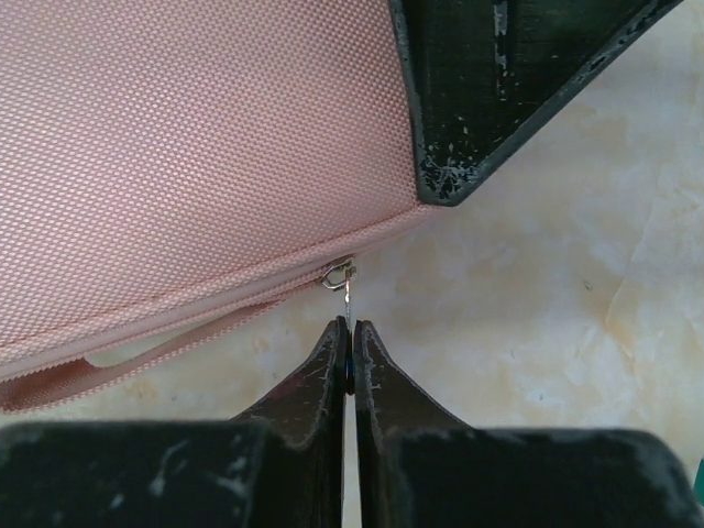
what is distance of the spot at 20,161 to the camera
In cm, please. Roughly is fine.
10 cm.

Does the camera see the spot at 681,205 at a greater distance than the spot at 575,68?
Yes.

Could you check which is nearer to the camera, the spot at 290,394 or the spot at 398,66?
The spot at 290,394.

What's the z-distance of the spot at 466,273 from the camera (cm)? Roughly is fine.
24 cm.

the depth at the spot at 693,248 (cm)? Roughly is fine.
26 cm.

how far the spot at 290,394 from the spot at 20,161
In cm, please. Roughly is fine.
8 cm.

